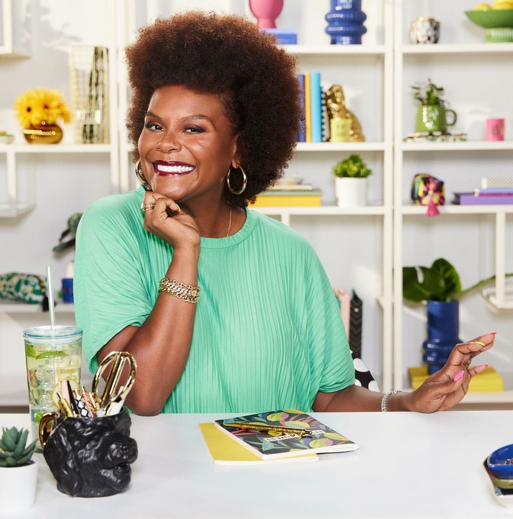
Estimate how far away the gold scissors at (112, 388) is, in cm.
96.7
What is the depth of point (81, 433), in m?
0.93
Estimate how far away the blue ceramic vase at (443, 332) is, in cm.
313.1
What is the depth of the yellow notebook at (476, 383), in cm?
303.9
